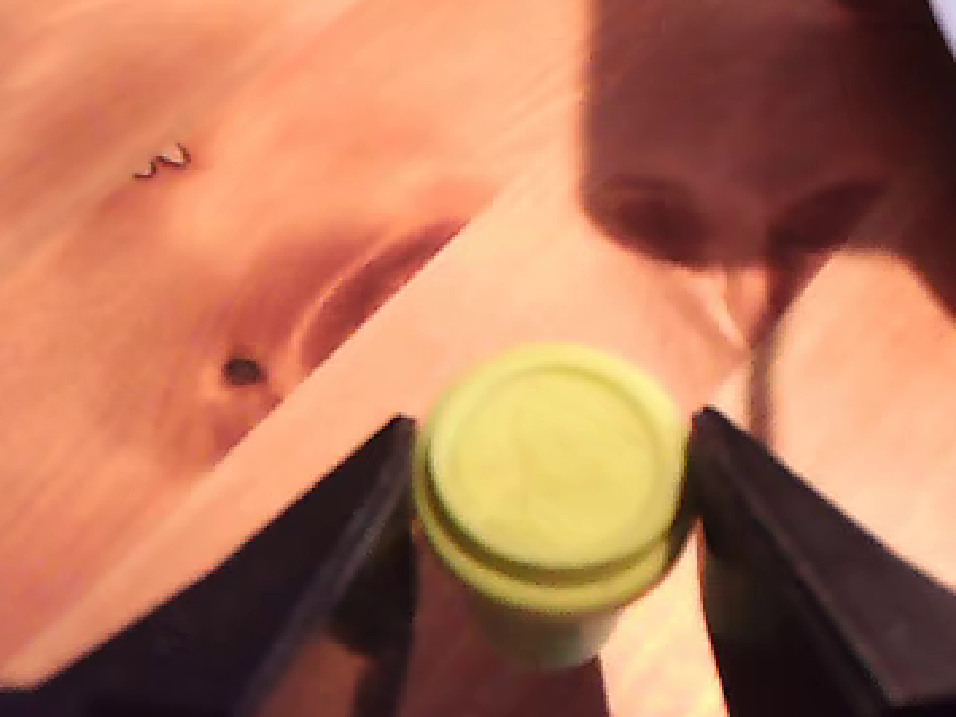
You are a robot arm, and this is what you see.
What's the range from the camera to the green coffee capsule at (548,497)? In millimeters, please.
The camera is 121 millimeters from the green coffee capsule at (548,497).
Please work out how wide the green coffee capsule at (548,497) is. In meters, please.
Just about 0.029 meters.
